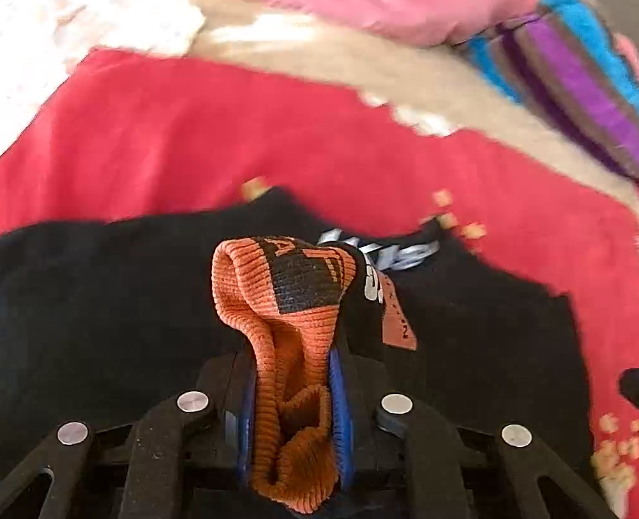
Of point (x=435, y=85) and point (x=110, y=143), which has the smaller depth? point (x=110, y=143)
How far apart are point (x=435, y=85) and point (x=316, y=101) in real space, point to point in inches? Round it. approximately 11 inches
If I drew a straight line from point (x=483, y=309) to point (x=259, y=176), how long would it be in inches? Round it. approximately 8 inches
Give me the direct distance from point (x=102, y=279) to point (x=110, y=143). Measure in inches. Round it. approximately 4 inches
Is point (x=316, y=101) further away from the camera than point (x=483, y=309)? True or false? true
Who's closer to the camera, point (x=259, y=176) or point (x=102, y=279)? point (x=102, y=279)
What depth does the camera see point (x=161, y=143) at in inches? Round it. approximately 10 inches
